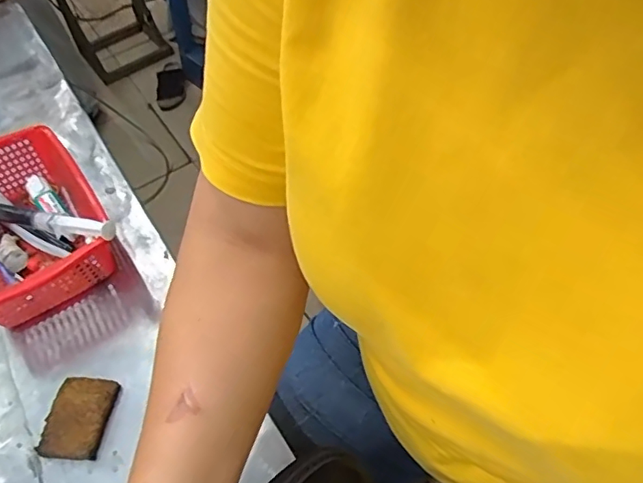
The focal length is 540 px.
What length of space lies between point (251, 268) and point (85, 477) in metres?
0.252

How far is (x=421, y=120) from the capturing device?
0.648ft

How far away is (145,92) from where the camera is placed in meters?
2.116

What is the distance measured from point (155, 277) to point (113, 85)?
70.17 inches

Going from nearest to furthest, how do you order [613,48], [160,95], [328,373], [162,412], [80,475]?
[613,48], [162,412], [80,475], [328,373], [160,95]

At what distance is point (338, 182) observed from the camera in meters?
0.216

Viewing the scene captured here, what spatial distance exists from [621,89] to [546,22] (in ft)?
0.103

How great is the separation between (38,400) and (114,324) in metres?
0.092

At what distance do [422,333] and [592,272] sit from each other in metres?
0.069

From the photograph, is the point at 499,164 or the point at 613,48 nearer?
the point at 613,48

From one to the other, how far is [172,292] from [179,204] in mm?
1493

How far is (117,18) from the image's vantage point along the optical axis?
2.417 metres

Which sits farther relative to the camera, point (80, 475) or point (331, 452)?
point (80, 475)

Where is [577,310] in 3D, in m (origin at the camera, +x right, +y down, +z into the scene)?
(0.086, 0.023, 0.178)

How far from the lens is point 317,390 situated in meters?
0.480

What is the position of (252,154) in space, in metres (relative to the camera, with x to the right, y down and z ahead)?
(-0.034, -0.043, 0.272)

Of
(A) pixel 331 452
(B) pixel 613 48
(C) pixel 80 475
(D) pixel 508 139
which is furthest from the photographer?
(C) pixel 80 475

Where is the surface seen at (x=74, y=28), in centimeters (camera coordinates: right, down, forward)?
(-91.2, -78.4, 206.4)

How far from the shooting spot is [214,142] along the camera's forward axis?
0.288m

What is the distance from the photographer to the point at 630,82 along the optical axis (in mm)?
164

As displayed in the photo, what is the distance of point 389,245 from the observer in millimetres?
213

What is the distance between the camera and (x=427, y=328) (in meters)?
0.215

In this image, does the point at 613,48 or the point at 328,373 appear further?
the point at 328,373
